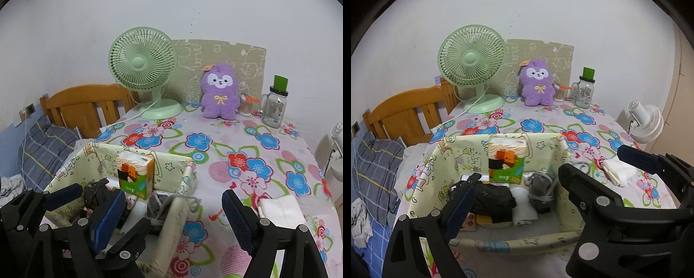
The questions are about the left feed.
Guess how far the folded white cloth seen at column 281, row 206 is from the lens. around 187 millimeters
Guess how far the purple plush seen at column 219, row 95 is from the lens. around 475 millimeters
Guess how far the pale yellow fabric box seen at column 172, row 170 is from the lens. around 215 millimeters
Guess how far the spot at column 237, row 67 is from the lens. around 507 millimeters
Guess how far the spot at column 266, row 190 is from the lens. around 245 millimeters
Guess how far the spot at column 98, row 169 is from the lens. around 264 millimeters
